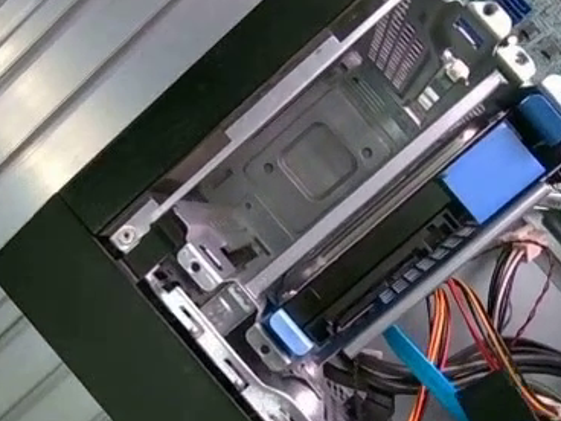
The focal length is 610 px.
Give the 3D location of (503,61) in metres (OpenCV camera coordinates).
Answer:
(0.070, -0.046, 0.195)

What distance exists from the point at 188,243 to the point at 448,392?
0.12 metres

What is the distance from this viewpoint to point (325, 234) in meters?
0.20

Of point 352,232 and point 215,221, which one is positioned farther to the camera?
point 215,221

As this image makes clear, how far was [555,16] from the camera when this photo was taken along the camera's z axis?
331 millimetres

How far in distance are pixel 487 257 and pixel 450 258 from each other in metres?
0.14

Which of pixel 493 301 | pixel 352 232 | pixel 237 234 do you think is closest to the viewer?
pixel 352 232

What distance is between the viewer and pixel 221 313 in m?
0.20

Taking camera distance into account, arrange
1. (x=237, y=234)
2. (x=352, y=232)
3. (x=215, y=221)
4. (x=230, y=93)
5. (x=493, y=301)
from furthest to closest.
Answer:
(x=493, y=301), (x=237, y=234), (x=215, y=221), (x=352, y=232), (x=230, y=93)

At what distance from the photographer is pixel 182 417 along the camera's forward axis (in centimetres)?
18.7

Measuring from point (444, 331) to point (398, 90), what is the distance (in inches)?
5.04

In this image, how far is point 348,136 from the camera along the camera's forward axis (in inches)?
13.87

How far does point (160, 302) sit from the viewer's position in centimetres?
19.2

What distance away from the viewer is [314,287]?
0.20 m

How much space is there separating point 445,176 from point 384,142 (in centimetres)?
15.5

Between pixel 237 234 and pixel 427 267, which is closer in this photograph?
pixel 427 267

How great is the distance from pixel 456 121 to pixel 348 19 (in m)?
0.05

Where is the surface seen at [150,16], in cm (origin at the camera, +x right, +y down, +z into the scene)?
(-7.9, -11.7, 36.6)

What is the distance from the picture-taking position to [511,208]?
0.20m

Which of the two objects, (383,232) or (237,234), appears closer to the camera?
(383,232)

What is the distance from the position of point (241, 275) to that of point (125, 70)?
196 mm

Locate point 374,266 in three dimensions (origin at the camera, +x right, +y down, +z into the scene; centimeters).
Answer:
(3.1, 1.9, 20.3)

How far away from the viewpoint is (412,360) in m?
0.24
